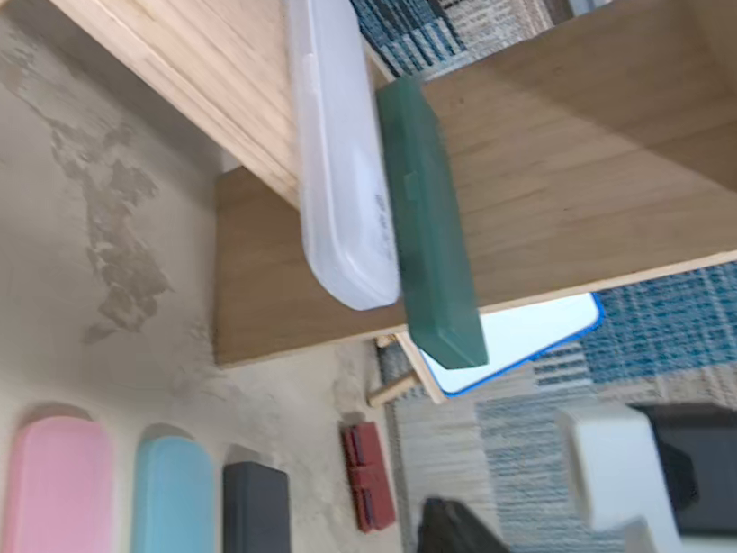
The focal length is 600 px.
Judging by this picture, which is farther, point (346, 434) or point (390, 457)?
point (390, 457)

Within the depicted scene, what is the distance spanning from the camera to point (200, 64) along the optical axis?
24.6cm

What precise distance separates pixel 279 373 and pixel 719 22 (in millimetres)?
450

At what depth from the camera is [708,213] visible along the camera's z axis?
0.437 metres

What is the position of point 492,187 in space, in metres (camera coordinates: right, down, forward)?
(0.087, -0.066, 0.499)

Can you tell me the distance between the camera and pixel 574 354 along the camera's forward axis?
0.900 metres

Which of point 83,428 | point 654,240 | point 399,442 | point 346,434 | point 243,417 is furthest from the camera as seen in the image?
point 399,442

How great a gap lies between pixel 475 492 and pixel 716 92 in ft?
1.928

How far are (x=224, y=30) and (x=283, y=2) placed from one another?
97 mm

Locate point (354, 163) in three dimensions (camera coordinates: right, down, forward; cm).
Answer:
(-1.0, -5.8, 33.2)

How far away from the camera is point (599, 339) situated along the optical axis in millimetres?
892

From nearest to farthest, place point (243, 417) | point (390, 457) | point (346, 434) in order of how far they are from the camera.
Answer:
point (243, 417), point (346, 434), point (390, 457)

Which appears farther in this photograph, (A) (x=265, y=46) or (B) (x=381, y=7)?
(B) (x=381, y=7)

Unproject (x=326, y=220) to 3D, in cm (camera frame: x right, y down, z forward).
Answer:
(-2.2, -2.6, 29.6)

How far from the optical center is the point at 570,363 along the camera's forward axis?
89.9cm

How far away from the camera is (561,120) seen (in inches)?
19.44

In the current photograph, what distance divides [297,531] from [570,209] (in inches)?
14.52

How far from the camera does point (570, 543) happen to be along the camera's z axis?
0.842 metres

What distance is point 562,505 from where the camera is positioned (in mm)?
856

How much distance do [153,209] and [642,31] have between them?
400 mm

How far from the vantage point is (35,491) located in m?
0.344

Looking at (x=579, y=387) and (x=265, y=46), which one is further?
(x=579, y=387)

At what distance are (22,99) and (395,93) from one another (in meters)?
0.286
